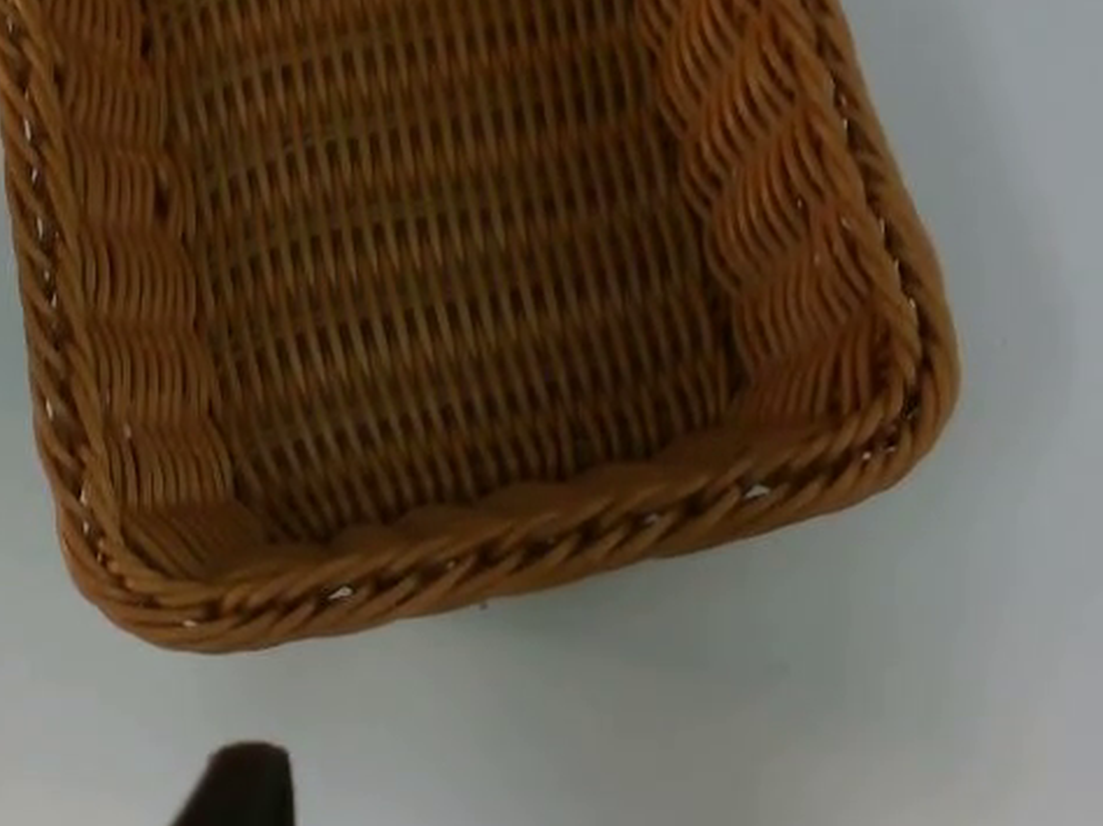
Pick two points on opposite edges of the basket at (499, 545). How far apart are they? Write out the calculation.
Actual span ≈ 19.0 cm
Edge pixels: (18, 268), (886, 139)
Apparent span = √((886 - 18)² + (268 - 139)²) = 878 px
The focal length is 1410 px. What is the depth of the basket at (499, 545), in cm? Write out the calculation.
Distance from the camera = focal length · actual span / apparent span = 1410 · 19.0 / 878 = 30.5 cm
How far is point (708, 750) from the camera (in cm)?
34.0
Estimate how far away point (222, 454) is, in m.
0.35
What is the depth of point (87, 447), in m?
0.30
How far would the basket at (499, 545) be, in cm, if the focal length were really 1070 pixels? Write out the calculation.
Distance from the camera = focal length · actual span / apparent span = 1070 · 19.0 / 878 = 23.2 cm
